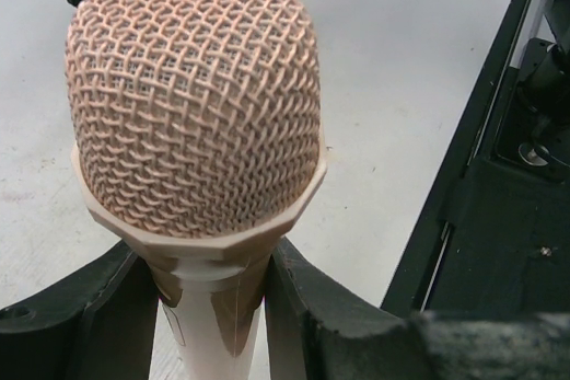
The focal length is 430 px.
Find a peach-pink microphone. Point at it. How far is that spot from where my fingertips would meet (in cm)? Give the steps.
Where the fingertips would meet: at (212, 234), depth ≈ 14.9 cm
Peach-pink microphone: at (193, 61), depth ≈ 6.3 cm
Ahead = object depth - fingertip depth = 6.3 - 14.9 = -8.6 cm
Right of the fingertips ≈ 0.0 cm
Down from the fingertips ≈ -3.5 cm
Distance = √(ahead² + right² + down²) = √((-8.6)² + 0.0² + (-3.5)²) = 9.3 cm
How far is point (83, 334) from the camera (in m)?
0.07
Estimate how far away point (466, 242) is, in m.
0.39
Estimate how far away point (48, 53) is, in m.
0.52
